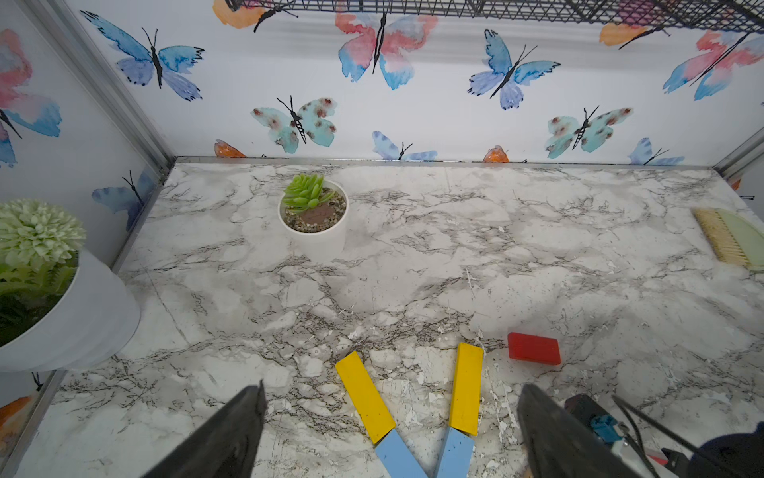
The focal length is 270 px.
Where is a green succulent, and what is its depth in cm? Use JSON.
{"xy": [303, 196], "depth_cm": 33.0}
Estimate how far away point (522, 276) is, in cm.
41.7
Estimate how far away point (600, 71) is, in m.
0.447
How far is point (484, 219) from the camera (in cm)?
47.1
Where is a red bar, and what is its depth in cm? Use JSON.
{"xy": [529, 347], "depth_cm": 34.7}
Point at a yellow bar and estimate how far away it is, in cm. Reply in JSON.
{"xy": [378, 420], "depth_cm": 29.9}
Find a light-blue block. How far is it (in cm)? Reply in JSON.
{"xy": [455, 459], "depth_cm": 28.3}
